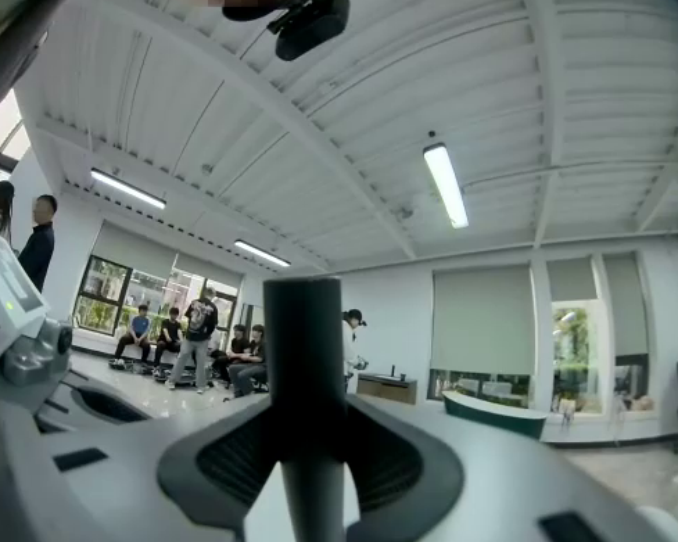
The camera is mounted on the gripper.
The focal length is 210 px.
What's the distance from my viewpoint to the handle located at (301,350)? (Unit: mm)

Approx. 73 millimetres.

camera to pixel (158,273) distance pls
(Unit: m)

Approx. 3.416 metres.

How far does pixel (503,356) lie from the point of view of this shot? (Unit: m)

Approx. 2.479 metres.

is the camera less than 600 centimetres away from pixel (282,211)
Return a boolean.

True

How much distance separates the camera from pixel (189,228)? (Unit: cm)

Approx. 362.4 centimetres.

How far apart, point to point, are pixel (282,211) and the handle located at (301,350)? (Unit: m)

Approx. 3.235 metres.

